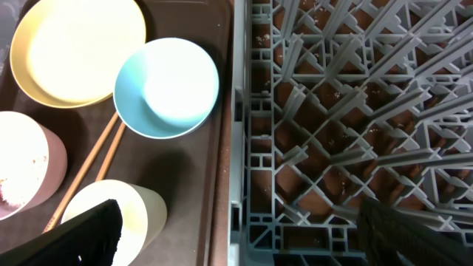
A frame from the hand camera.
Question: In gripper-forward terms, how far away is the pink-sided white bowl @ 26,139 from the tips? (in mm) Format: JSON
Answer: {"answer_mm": 173}

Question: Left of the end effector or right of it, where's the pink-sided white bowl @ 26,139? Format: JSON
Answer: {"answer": "left"}

